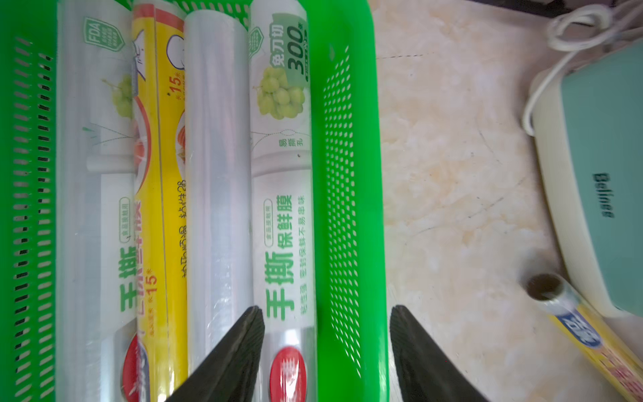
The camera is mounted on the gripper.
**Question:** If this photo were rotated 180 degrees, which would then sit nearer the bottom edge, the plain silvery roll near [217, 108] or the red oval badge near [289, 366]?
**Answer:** The plain silvery roll.

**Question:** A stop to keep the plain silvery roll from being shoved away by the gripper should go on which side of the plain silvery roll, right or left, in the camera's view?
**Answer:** Left.

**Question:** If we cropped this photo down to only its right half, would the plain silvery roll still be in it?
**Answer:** No.

